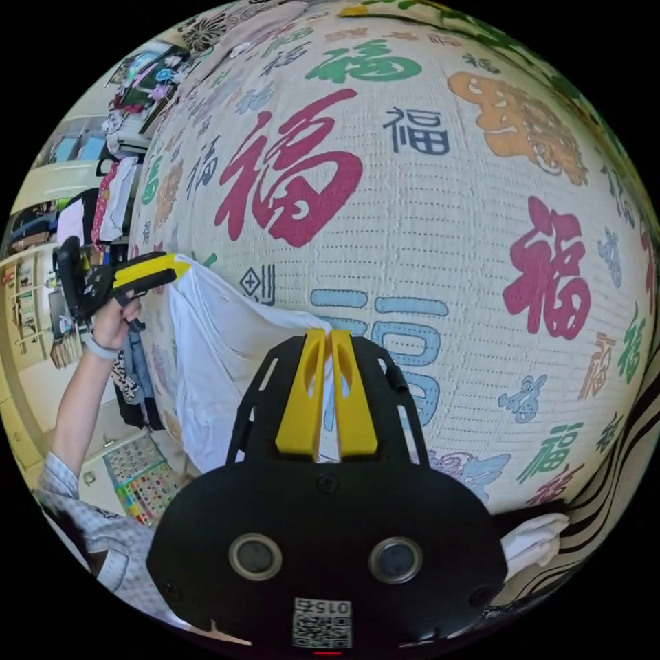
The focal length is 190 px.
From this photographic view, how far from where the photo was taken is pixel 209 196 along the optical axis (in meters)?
0.196

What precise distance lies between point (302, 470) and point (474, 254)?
16.7cm

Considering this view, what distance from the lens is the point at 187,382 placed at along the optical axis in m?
0.328

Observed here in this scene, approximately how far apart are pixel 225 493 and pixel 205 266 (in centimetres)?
26.8

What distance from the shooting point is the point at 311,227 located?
0.509 ft

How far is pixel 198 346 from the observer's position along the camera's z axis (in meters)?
0.274

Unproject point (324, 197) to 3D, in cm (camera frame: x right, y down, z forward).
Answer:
(-0.6, -12.2, 14.4)

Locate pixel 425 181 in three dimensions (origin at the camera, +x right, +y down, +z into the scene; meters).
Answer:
(0.074, -0.122, 0.112)

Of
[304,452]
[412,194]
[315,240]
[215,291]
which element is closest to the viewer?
[304,452]

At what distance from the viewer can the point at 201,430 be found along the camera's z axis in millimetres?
365

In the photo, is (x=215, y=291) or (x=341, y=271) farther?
(x=215, y=291)

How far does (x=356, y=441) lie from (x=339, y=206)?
16.7cm

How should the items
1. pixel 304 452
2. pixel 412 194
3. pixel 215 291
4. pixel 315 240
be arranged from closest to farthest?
pixel 304 452
pixel 412 194
pixel 315 240
pixel 215 291

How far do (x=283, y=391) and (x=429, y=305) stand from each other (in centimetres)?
12.1

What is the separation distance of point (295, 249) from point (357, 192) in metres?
0.075

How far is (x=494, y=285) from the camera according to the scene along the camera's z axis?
0.113 m

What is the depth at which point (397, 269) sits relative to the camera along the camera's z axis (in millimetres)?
139

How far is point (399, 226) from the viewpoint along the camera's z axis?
0.426 ft

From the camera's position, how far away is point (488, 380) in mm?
129

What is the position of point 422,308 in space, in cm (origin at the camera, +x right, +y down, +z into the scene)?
(7.0, -2.2, 13.9)

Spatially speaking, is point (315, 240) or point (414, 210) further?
point (315, 240)

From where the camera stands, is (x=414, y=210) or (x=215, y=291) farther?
(x=215, y=291)

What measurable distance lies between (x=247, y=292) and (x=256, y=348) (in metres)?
0.064
